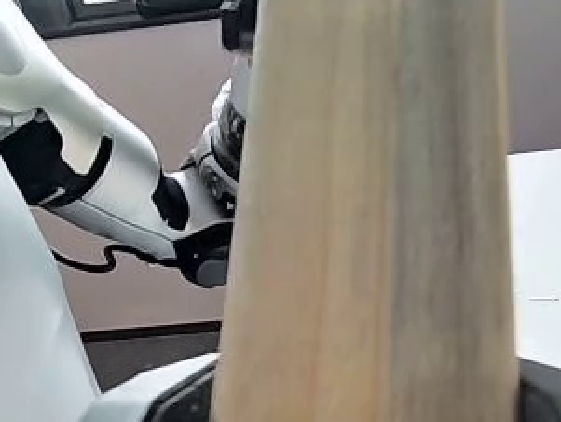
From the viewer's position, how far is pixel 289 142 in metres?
0.099

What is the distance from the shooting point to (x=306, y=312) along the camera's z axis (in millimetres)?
83

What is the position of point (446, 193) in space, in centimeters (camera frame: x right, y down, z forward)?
(2.6, -0.3, 8.8)

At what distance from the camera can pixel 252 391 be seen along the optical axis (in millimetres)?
78

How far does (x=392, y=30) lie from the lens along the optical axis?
0.340ft

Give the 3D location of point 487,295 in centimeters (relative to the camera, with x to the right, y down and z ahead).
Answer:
(3.0, 1.2, 7.9)

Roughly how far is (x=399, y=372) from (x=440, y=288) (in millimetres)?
14

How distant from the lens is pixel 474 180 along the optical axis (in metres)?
0.088

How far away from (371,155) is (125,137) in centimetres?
34.1

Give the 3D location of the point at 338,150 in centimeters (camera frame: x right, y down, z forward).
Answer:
(0.9, -1.0, 9.5)

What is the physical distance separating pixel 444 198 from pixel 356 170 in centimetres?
1.5

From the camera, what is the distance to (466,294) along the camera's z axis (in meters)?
0.080

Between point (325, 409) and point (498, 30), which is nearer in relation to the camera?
point (325, 409)

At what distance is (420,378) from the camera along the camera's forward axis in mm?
74

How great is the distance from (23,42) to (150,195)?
0.121m

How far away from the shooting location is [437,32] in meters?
0.101

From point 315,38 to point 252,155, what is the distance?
24 millimetres

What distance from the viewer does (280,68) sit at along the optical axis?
10.7 centimetres
